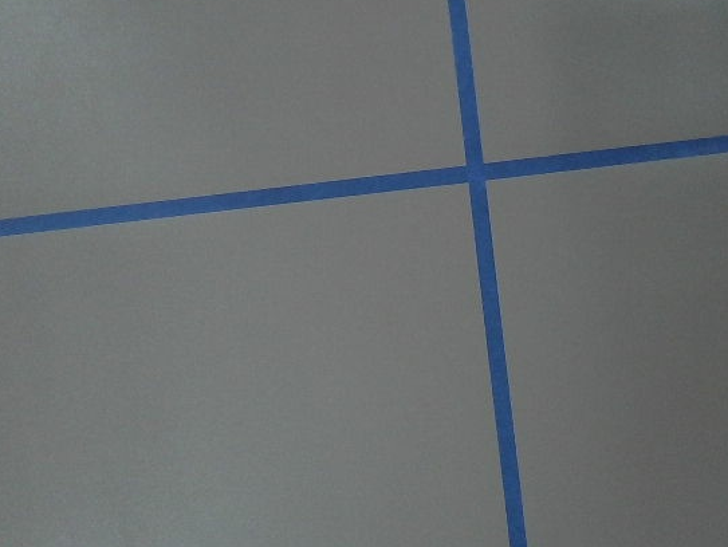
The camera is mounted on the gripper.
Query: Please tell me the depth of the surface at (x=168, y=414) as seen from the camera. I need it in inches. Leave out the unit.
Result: 14.7
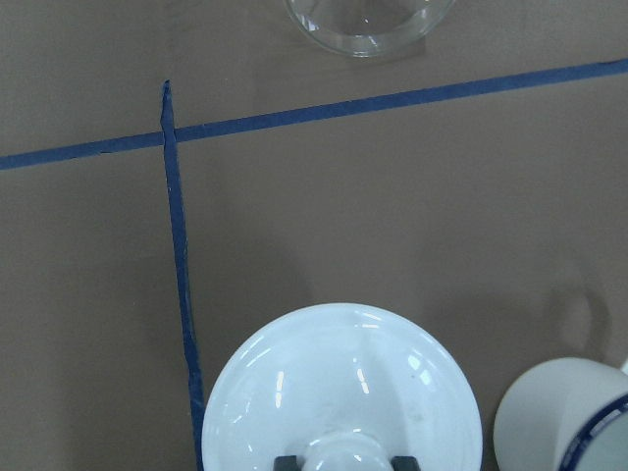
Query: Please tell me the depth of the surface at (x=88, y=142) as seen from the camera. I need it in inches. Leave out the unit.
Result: 12.6
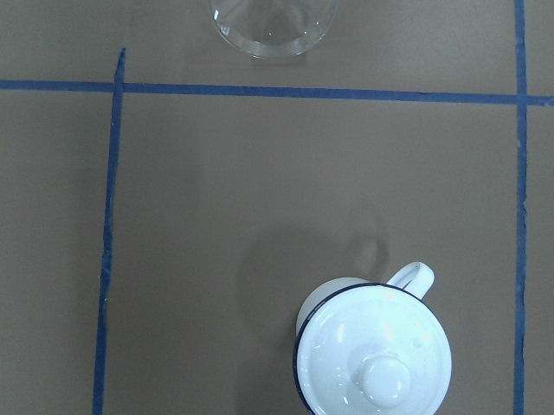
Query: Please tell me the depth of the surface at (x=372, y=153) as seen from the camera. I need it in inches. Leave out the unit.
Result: 15.5
